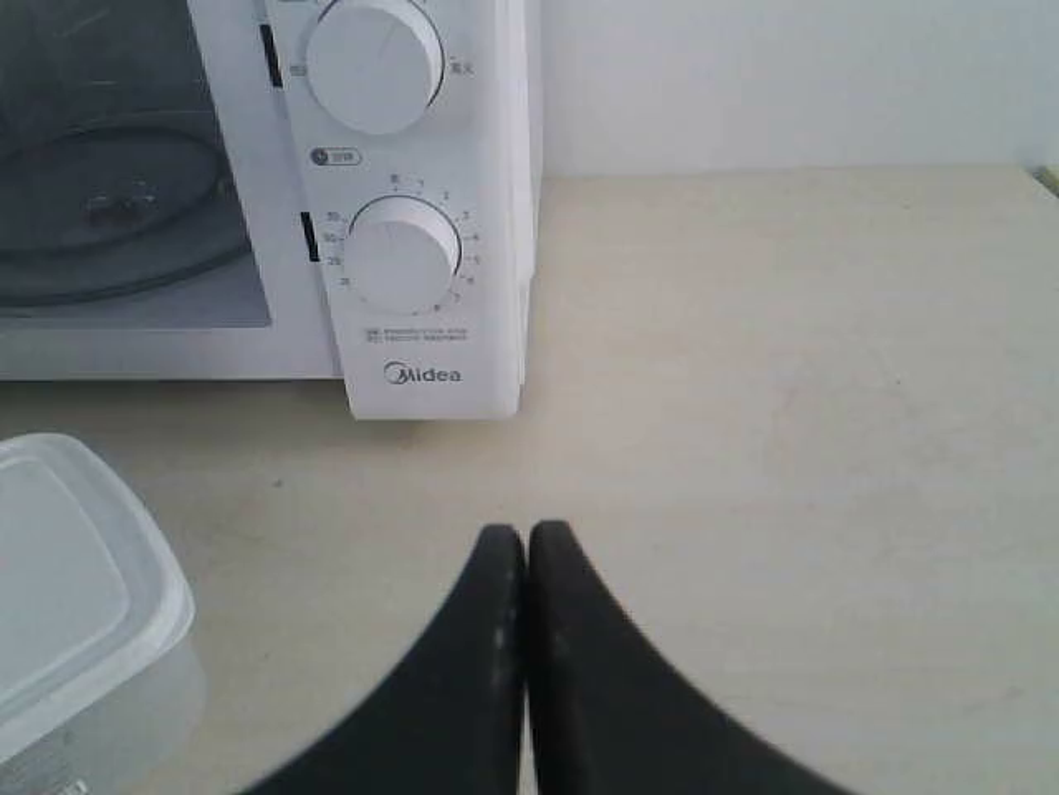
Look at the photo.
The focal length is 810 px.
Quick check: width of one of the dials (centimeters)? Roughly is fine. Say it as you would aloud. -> Five centimetres
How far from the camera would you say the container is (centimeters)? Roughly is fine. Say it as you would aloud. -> Twenty-six centimetres
